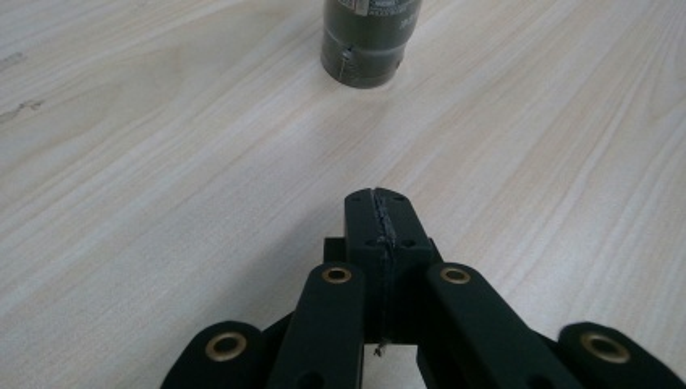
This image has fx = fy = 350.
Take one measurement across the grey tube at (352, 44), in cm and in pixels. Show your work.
Real span ≈ 3.5 cm
Endpoints: (322, 44), (405, 44)
Span in the image = 405 − 322 = 83 px
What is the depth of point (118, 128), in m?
0.14
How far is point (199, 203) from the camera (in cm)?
13.0
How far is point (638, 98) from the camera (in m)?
0.18
